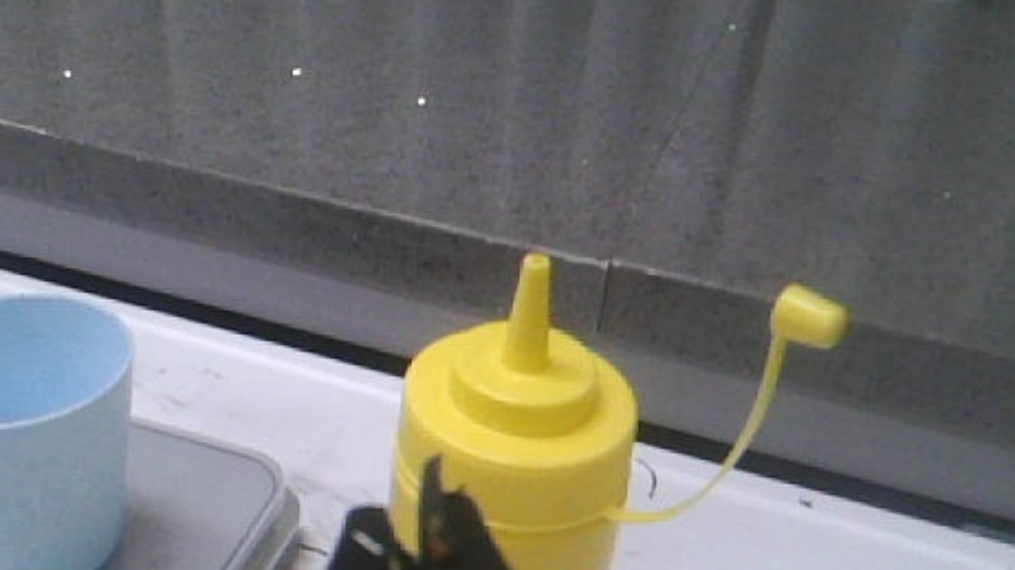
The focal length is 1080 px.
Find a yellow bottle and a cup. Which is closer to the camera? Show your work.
Yellow bottle: pixel (525, 414), depth ≈ 26.3 cm
Cup: pixel (12, 386), depth ≈ 38.0 cm
Depths: 26.3 < 38.0
Answer: yellow bottle
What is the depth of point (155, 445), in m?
0.449
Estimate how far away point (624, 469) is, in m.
0.276
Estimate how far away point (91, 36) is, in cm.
72.2
